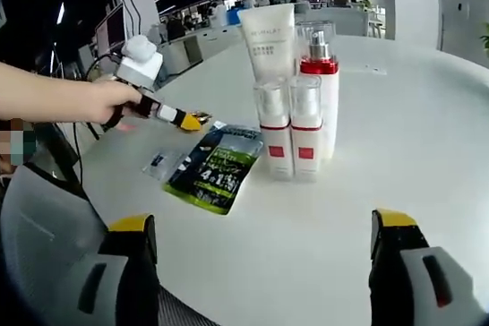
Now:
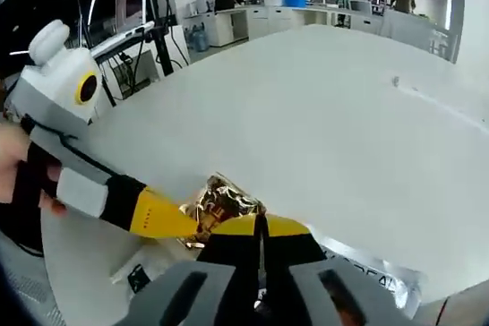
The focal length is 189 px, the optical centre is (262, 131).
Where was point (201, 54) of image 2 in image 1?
[163, 83]
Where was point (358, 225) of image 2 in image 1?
[241, 120]
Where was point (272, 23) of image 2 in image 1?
[222, 42]
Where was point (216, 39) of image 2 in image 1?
[173, 68]
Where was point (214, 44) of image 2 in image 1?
[173, 72]
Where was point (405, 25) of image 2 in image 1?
[324, 19]
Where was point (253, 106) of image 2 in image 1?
[201, 96]
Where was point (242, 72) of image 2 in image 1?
[195, 83]
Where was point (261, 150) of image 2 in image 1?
[204, 109]
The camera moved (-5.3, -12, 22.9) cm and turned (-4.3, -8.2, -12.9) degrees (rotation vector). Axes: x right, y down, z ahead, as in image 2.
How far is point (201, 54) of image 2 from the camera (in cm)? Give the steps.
In image 1: (163, 83)
Lens distortion: too large to triangulate
Depth by eye ≈ 296.6 cm
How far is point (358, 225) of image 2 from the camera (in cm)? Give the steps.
In image 1: (241, 120)
Lens distortion: too large to triangulate
Depth by eye ≈ 11.6 cm
